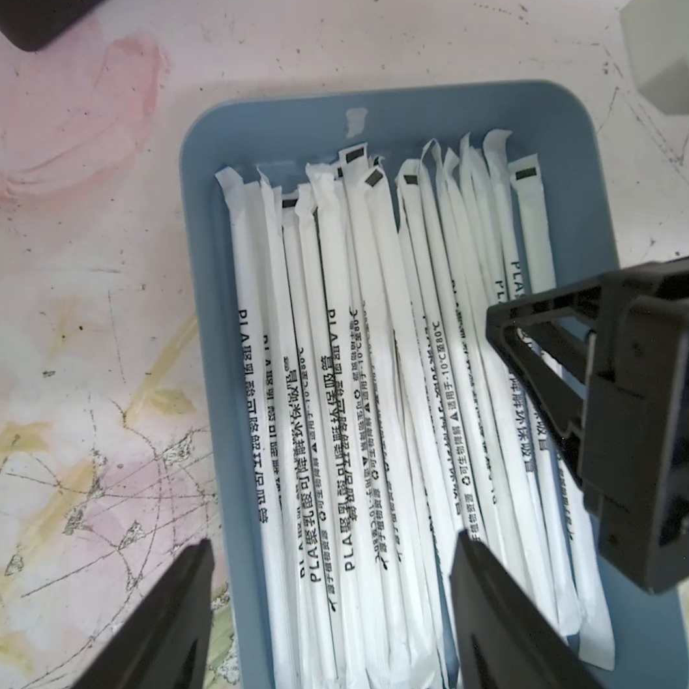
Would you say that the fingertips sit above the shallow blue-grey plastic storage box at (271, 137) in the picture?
Nope
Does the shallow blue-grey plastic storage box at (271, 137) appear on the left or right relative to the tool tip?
Left
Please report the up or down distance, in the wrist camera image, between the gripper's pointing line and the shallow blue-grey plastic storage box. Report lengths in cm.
Up by 6.9 centimetres
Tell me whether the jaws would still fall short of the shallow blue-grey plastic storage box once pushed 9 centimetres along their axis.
Yep
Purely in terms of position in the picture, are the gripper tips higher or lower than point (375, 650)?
Higher
